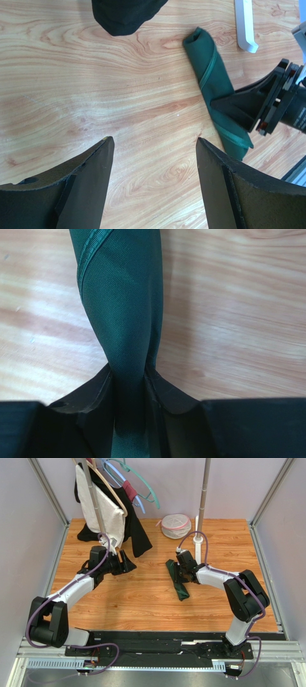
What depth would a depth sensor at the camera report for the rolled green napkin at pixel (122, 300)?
4.1 inches
